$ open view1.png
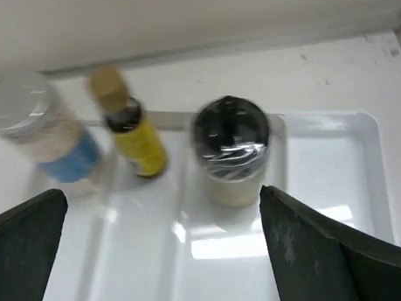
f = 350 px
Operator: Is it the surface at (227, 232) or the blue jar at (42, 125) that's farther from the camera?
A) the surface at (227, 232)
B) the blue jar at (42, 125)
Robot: A
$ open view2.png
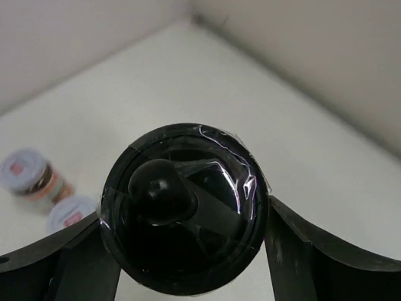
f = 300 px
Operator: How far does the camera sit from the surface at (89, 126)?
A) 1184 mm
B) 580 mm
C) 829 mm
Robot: B
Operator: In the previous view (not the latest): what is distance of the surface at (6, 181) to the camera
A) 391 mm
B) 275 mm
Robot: A
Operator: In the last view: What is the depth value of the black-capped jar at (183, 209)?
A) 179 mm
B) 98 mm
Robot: B
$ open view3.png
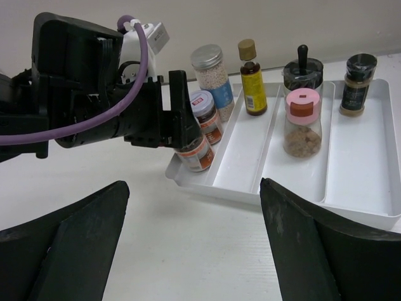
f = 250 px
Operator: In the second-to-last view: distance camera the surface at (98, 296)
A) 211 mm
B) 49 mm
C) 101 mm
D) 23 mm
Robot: C
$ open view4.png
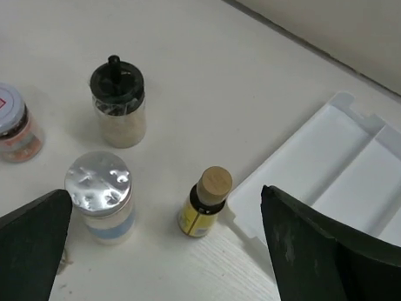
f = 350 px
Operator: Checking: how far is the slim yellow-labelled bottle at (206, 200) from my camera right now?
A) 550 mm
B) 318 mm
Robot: B
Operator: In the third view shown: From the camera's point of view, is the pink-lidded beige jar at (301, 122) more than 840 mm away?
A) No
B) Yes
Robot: A
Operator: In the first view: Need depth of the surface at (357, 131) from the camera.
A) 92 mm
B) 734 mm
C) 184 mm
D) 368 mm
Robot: D
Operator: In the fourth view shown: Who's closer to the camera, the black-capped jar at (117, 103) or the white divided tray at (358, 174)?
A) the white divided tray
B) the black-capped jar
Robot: B
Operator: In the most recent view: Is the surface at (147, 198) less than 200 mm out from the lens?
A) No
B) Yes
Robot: A
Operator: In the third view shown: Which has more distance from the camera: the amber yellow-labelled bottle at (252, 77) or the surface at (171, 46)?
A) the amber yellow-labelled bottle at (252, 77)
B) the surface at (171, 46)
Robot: B
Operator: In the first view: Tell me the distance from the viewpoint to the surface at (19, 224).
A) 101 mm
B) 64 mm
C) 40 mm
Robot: A
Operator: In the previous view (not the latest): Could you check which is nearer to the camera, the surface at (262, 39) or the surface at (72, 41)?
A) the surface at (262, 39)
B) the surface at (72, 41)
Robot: B
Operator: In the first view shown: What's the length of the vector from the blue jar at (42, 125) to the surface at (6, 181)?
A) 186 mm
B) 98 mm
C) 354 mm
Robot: A
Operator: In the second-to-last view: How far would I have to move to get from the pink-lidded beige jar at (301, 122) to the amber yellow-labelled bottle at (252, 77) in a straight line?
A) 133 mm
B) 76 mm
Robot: A
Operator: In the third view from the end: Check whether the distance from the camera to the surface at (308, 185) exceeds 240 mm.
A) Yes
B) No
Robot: A
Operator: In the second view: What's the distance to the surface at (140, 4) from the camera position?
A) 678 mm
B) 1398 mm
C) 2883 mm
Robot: A
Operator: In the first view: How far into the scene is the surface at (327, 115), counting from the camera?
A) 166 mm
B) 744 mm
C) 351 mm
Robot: C
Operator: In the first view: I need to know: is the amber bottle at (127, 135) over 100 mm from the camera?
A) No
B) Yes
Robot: B
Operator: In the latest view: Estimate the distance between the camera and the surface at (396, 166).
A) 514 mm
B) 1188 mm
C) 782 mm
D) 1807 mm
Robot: A
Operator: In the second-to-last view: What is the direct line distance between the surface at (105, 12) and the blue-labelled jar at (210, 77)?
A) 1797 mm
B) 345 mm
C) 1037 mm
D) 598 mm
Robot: B
